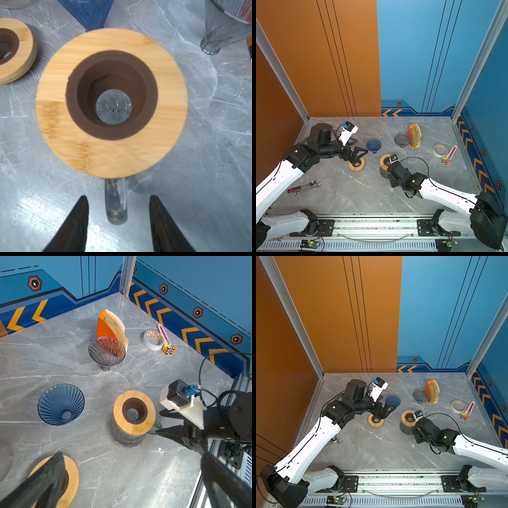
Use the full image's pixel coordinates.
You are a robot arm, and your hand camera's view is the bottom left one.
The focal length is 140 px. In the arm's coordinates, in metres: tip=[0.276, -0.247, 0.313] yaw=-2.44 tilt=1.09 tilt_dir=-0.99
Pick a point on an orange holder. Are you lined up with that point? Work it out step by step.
Orange holder: pixel (104, 327)
Going straight down, the gripper lands at: (101, 478)
Offset right in the picture ~ -0.044 m, ignoring height (the point only appears right of the landing spot because of the viewpoint)
Offset up in the picture ~ 0.377 m
Picture right, in the arm's axes = (cos(yaw), sin(yaw)) = (cos(-2.44), sin(-2.44)) = (-0.764, -0.645)
Picture up, in the arm's axes = (-sin(yaw), cos(yaw)) = (0.645, -0.764)
Move = offset right * picture right + offset up * picture up = -0.044 * (-0.764, -0.645) + 0.377 * (0.645, -0.764) = (0.277, -0.260) m
Target = tip + move = (0.276, -0.247) + (0.277, -0.260) = (0.553, -0.507) m
Length of the move = sqrt(0.277**2 + (-0.260)**2) = 0.380 m
Lined up (within 0.02 m)? 0.380 >= 0.02, so no
